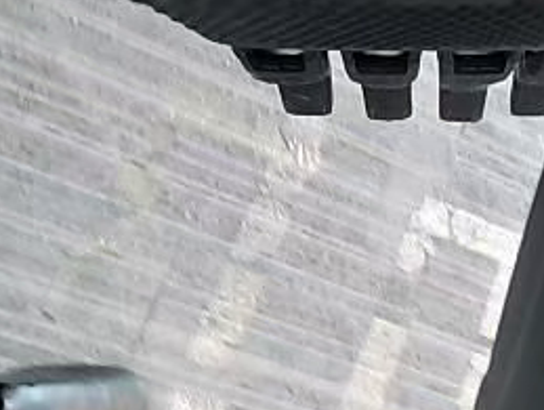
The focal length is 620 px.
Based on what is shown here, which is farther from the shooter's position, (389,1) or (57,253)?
(57,253)

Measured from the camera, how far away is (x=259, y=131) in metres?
0.647

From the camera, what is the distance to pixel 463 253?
0.657 metres

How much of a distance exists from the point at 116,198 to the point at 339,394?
0.278m

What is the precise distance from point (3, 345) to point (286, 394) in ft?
0.789

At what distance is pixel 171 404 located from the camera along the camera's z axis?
59.1 centimetres

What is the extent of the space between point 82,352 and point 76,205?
12.9 centimetres

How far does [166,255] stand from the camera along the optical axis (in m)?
0.613

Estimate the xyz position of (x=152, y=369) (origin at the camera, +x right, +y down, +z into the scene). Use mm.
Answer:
(-102, 146, 593)

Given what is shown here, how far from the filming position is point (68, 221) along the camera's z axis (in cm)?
60.7

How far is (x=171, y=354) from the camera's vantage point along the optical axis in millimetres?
598

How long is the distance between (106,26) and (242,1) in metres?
0.616

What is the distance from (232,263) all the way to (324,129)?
0.168 metres

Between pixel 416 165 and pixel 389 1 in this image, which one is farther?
pixel 416 165

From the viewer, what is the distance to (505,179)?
0.683 m

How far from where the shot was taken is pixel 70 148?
619mm

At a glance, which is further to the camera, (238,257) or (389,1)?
(238,257)

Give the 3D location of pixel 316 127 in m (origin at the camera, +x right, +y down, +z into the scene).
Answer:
(0.047, -0.082, 0.658)

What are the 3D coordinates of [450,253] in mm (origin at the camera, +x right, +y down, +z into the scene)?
(192, 52, 654)

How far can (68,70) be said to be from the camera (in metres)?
0.631

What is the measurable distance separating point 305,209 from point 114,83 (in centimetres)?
21.2
